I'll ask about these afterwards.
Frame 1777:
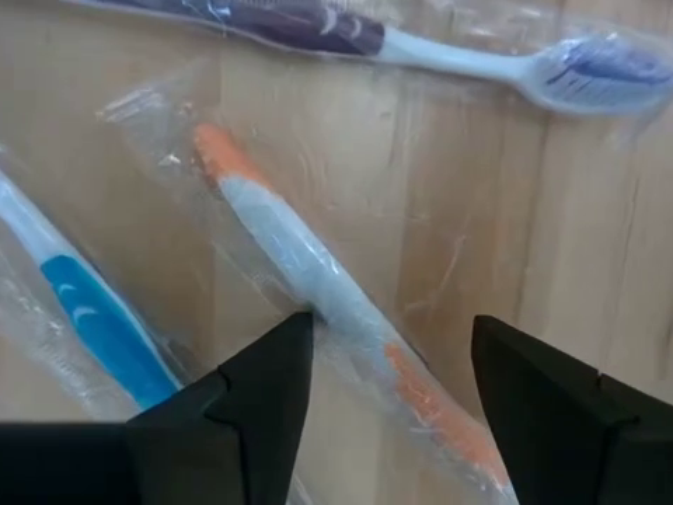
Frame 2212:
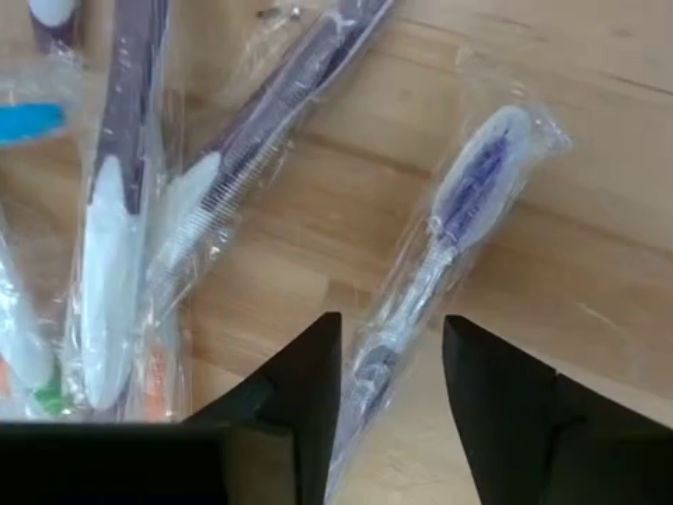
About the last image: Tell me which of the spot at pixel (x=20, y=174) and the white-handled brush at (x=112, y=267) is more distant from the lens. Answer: the spot at pixel (x=20, y=174)
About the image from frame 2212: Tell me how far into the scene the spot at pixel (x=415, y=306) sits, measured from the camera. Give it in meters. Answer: approximately 0.118 meters
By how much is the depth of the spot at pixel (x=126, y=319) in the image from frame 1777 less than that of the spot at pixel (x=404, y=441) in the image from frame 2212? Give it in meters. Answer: 0.035 meters
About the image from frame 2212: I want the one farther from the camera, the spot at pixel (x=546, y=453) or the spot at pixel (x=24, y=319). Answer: the spot at pixel (x=24, y=319)
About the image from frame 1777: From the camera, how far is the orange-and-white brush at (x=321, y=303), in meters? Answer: approximately 0.108 meters
